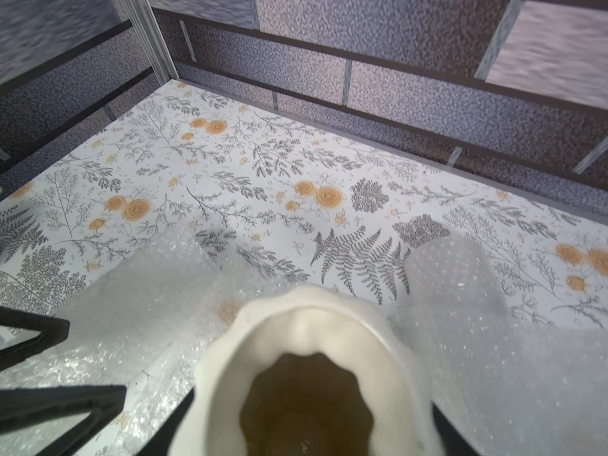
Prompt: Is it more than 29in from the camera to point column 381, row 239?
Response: No.

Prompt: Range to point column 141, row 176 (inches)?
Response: 16.7in from the camera.

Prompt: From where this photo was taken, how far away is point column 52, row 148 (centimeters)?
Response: Roughly 48.0cm from the viewpoint.

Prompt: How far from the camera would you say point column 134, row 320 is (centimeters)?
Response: Somewhere near 23.2cm.

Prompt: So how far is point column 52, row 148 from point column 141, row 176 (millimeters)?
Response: approx 221mm

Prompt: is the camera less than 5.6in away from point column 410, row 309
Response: No.

